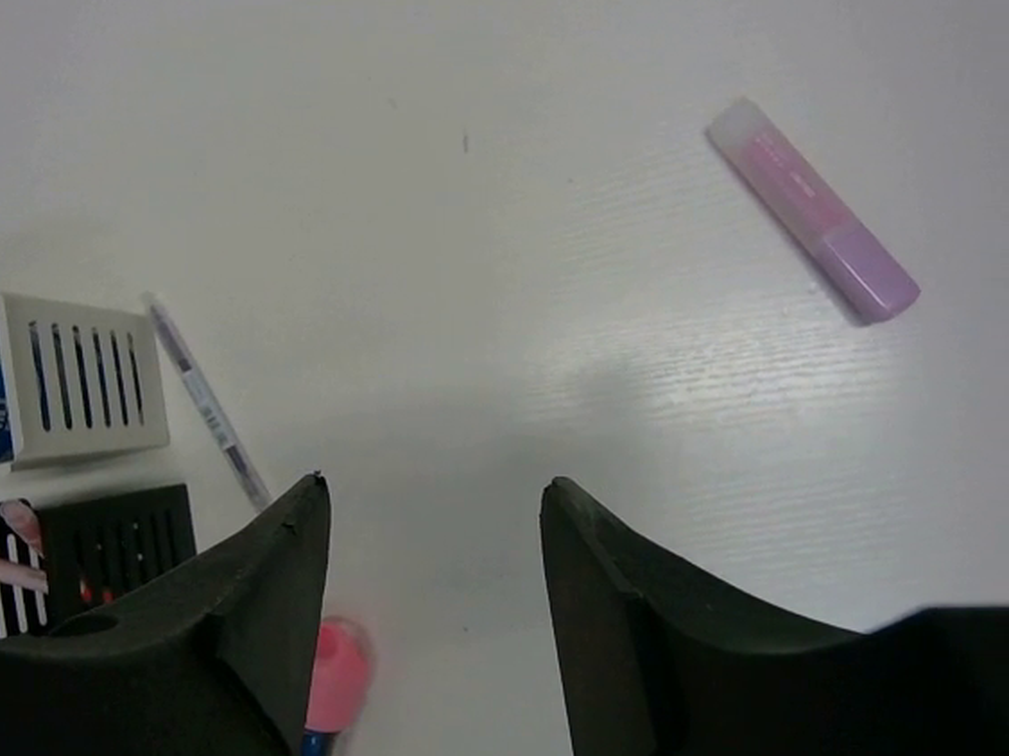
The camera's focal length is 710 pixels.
### What's the overall length of the lilac highlighter near x=843, y=248, in cm? Roughly is fine.
Best guess, 12 cm.

### The lilac highlighter near x=843, y=248 is how far from the camera, in cm? Roughly is fine.
Maybe 30 cm.

